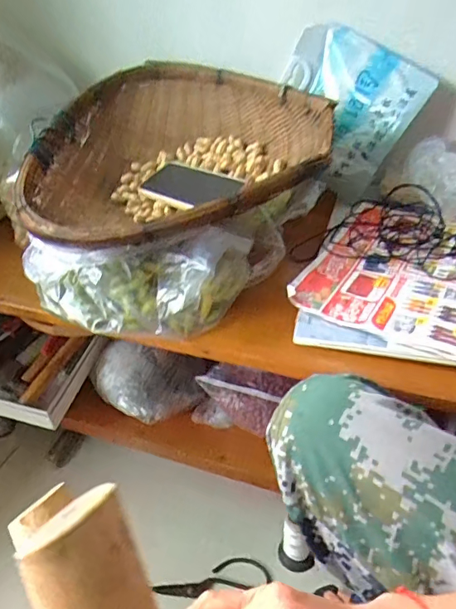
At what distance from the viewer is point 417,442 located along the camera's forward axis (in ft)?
1.303

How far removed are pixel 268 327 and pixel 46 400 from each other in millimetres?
469

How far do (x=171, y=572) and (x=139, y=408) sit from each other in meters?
0.476

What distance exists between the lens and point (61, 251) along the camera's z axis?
0.574 m

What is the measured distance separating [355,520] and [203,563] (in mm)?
735

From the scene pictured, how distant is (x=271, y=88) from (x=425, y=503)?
63.9 cm

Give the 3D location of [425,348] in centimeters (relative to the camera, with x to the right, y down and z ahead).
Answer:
(20.2, 4.5, 48.2)

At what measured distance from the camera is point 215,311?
23.07 inches

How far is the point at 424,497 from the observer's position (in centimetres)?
37.2

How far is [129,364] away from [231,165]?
37.4cm

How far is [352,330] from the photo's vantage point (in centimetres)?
51.6

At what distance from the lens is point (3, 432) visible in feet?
3.442

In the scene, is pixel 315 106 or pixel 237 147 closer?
pixel 315 106

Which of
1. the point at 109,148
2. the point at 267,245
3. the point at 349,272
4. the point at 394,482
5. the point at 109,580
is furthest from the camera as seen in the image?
the point at 109,148

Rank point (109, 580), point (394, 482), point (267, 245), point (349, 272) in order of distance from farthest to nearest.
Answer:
point (267, 245) → point (349, 272) → point (394, 482) → point (109, 580)

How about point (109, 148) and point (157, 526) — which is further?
point (157, 526)

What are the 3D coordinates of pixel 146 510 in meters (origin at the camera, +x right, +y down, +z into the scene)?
(-0.178, 0.449, 1.026)

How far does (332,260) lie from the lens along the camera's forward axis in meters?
0.628

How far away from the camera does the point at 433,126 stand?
72.5 cm

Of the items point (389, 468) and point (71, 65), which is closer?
point (389, 468)

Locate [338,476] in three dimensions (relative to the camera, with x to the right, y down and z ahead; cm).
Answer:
(9.4, 14.6, 39.9)

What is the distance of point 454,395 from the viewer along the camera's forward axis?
467 millimetres

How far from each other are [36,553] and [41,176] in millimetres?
607
